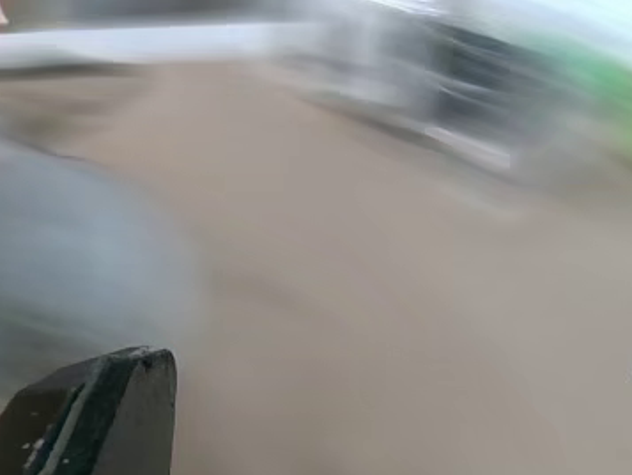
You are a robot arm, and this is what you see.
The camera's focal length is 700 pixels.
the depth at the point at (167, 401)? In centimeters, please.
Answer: 9.6
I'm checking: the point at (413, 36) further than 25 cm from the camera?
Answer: Yes.
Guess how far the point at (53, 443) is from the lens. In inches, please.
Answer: 2.6
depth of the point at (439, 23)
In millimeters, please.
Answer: 554
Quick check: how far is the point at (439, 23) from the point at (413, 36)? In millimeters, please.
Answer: 22
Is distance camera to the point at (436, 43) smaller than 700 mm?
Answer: Yes.
